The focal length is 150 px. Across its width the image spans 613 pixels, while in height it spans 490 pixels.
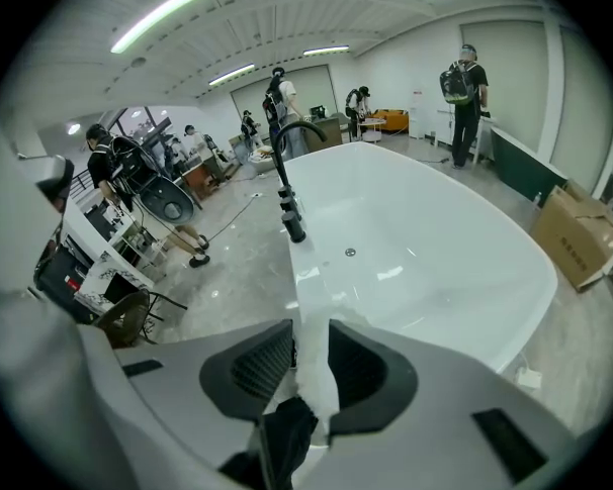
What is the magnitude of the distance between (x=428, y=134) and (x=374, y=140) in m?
1.239

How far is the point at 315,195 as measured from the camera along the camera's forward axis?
1247 mm

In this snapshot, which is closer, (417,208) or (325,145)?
(417,208)

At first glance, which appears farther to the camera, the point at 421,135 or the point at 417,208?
the point at 421,135

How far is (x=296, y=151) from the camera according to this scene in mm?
2069

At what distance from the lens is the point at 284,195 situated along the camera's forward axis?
21.70 inches

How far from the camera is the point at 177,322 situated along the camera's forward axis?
1.027 metres

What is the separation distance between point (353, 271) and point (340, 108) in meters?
6.280

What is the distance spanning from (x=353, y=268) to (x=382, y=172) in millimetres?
658

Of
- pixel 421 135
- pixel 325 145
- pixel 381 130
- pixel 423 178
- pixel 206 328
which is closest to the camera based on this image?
pixel 423 178

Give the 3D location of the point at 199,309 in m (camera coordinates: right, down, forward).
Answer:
(-0.891, 0.535, 1.070)

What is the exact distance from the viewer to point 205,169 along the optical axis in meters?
3.289

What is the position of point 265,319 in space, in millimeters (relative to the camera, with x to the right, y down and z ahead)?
(-257, 465, 879)

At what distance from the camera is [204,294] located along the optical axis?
1.172 metres

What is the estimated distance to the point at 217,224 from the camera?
202.8 centimetres

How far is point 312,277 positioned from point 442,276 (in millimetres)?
685

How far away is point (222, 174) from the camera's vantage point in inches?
144.48

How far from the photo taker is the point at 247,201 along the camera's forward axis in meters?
2.239

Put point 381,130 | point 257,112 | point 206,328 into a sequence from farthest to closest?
point 257,112 → point 381,130 → point 206,328

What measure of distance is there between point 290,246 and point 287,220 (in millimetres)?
80

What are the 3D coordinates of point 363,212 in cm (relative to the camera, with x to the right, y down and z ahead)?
(43.9, -25.1, 112.2)

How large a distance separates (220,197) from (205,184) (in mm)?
962

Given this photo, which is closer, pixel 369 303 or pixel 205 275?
pixel 369 303
